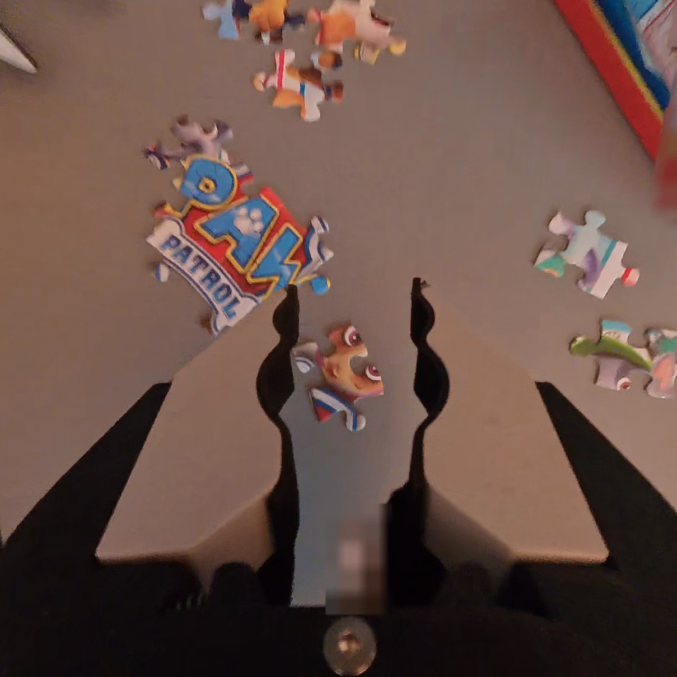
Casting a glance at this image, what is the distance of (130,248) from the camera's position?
0.24 meters

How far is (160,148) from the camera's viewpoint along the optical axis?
0.25 m

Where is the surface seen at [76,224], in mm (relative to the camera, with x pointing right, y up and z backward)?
(-139, 61, -245)

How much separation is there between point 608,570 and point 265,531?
49 millimetres

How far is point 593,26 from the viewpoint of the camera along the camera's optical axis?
233 mm

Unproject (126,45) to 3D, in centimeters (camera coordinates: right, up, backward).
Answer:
(-12.1, 16.8, -26.2)

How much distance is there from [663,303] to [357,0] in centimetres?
23.9

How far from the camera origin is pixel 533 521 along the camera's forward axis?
6.6cm

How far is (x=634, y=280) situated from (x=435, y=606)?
0.23 m

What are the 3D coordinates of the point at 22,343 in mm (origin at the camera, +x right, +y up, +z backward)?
(-160, -3, -236)

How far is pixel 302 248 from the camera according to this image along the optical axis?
237 mm

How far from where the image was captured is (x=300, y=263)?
236mm

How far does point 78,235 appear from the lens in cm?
24.4

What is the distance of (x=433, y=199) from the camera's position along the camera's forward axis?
0.24 m

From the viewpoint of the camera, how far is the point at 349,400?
223 millimetres
